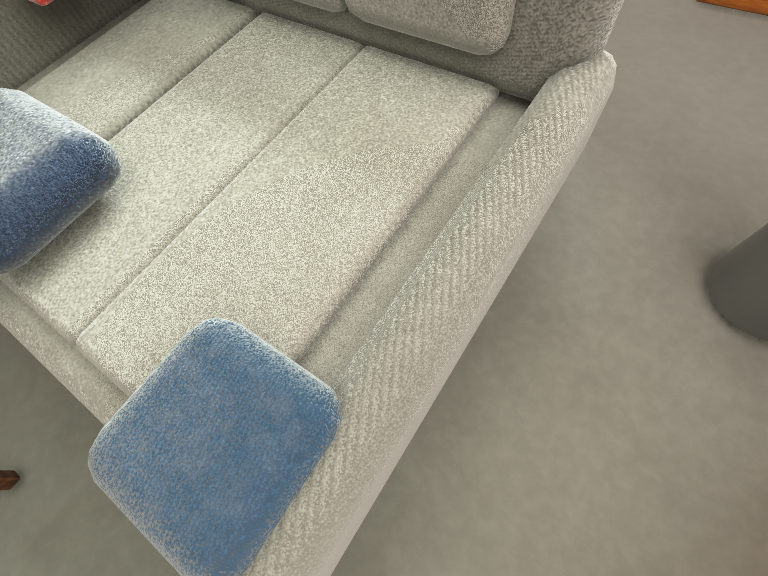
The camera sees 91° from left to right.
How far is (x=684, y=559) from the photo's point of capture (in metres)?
1.041

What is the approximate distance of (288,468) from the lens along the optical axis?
0.635 metres

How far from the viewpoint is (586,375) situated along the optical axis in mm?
1276

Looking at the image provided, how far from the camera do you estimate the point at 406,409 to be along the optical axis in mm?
729

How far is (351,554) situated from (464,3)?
1.583 metres

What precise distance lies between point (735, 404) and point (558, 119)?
106.1cm

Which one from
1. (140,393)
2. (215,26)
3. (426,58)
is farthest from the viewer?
(215,26)

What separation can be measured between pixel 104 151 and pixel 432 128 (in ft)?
3.070

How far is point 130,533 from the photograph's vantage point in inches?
47.67

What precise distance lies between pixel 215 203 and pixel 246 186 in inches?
4.10

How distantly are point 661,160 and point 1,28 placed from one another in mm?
2725

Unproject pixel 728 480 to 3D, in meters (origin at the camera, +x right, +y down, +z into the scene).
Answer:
(1.009, 0.564, 1.108)

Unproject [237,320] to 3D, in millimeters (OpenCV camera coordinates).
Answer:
(-369, 82, 953)

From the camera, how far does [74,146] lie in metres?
0.988

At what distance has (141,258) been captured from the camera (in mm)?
1072

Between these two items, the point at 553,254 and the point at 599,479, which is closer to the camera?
the point at 599,479

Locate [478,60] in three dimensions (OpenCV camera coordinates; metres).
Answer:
(0.293, -0.706, 1.174)

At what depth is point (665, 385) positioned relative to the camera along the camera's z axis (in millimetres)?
1237

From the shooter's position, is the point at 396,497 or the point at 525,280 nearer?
the point at 396,497

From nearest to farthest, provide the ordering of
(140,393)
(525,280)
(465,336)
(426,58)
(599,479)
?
(140,393) < (465,336) < (599,479) < (426,58) < (525,280)

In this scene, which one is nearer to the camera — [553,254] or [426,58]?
[426,58]

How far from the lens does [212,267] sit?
1.031 m

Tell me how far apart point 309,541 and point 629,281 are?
136.6 centimetres
